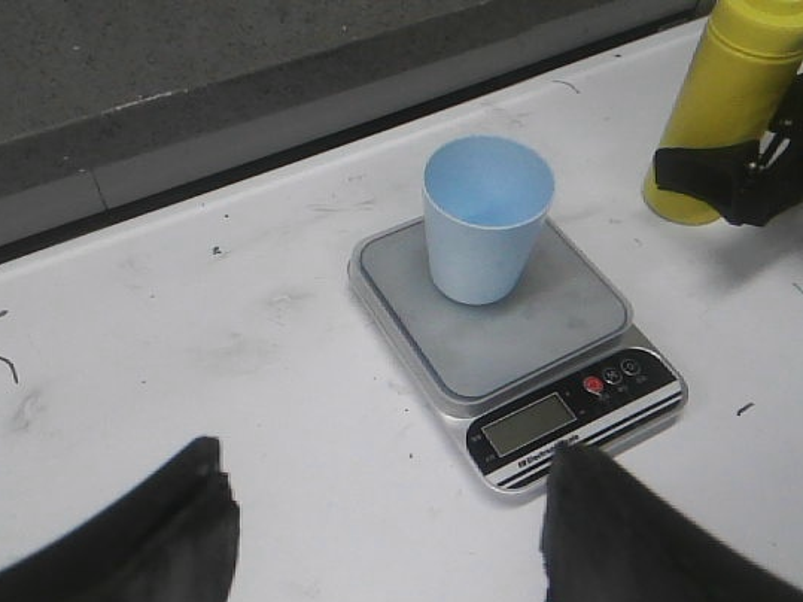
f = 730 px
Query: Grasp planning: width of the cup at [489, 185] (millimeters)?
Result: 66
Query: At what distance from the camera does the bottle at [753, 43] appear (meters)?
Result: 0.441
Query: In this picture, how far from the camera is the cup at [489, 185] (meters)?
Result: 0.439
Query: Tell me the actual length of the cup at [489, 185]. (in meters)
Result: 0.099
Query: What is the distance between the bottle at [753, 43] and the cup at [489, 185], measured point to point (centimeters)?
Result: 17.9
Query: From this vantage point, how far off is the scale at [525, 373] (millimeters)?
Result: 432
